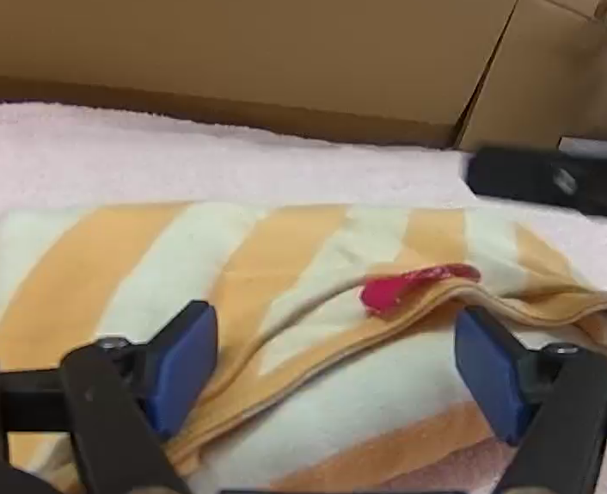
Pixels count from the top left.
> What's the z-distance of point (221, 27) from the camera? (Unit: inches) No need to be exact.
That's 16 inches.
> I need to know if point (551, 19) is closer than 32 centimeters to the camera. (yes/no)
no
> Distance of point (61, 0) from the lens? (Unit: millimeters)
I'd say 344 millimeters.
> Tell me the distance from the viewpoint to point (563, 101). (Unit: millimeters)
Roughly 641 millimeters.
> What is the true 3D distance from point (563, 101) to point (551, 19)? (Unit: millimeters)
Best guess: 116 millimeters.
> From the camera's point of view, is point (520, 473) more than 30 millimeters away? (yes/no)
yes
